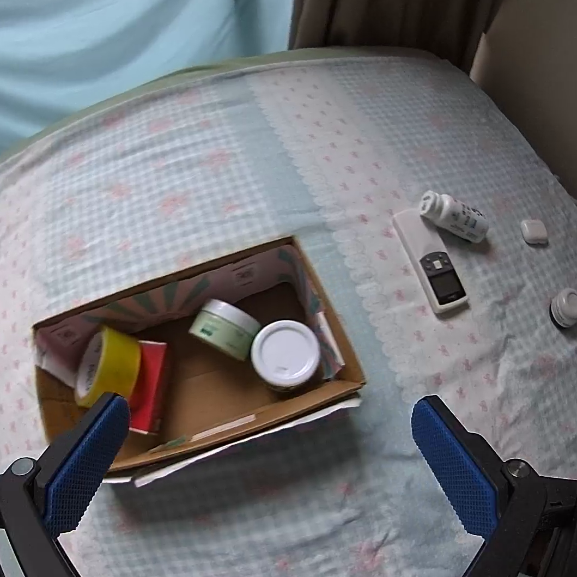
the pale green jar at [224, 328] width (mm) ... 66
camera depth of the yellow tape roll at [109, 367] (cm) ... 32.0
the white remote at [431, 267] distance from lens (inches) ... 17.1
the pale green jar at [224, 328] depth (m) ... 0.351
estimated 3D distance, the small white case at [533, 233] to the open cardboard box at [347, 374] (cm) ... 47.5
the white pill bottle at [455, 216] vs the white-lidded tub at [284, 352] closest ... white-lidded tub
